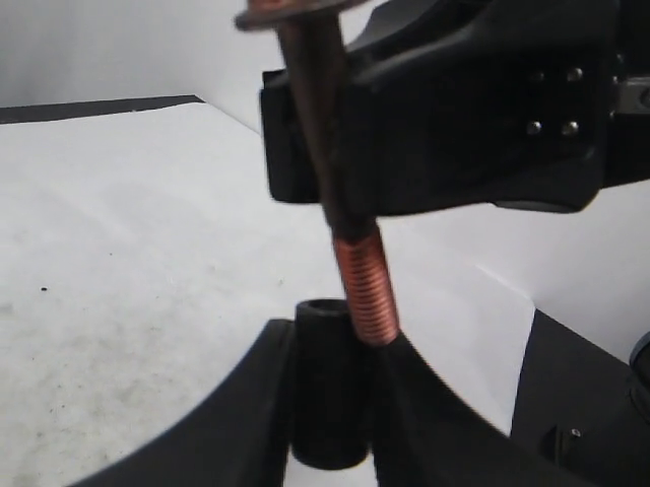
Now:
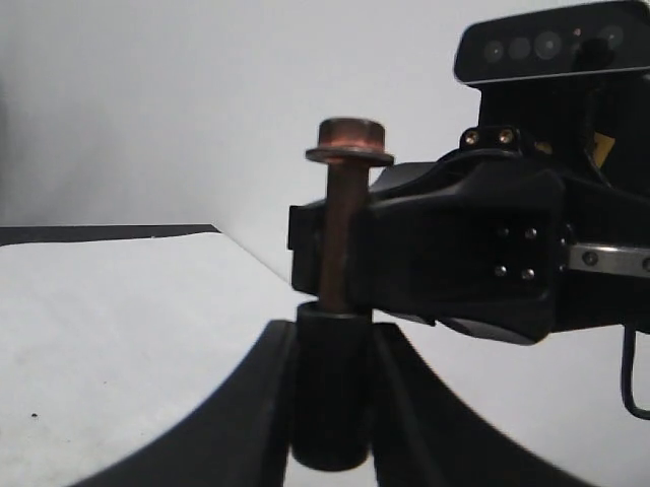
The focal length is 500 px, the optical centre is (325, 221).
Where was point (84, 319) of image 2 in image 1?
[74, 197]
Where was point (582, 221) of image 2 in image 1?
moved
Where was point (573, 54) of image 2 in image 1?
moved
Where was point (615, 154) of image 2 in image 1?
moved
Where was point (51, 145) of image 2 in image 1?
[6, 25]
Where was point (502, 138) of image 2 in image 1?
moved
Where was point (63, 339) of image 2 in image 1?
[55, 217]
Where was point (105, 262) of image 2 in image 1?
[85, 139]
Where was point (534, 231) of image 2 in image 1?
moved
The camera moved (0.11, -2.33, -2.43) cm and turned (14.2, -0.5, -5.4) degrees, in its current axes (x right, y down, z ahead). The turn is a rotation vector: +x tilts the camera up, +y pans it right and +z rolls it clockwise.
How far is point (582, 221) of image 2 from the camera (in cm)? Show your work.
In image 1: it moved, so can't triangulate
Depth ≈ 14.5 cm
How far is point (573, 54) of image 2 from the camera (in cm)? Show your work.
In image 1: it moved, so can't triangulate
Depth ≈ 17.9 cm
